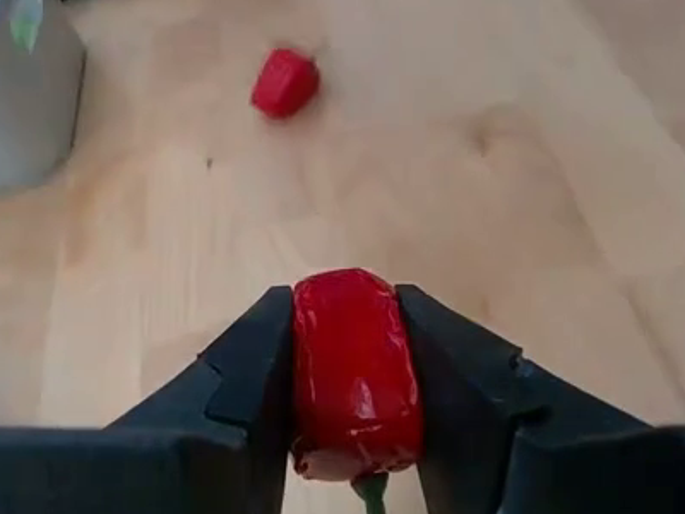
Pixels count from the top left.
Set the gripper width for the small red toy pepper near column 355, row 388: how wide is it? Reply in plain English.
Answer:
Somewhere near 18mm.
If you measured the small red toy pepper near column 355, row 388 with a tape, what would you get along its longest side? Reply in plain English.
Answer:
Around 36mm, longest side.
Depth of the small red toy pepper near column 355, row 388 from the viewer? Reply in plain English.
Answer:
Close to 82mm.
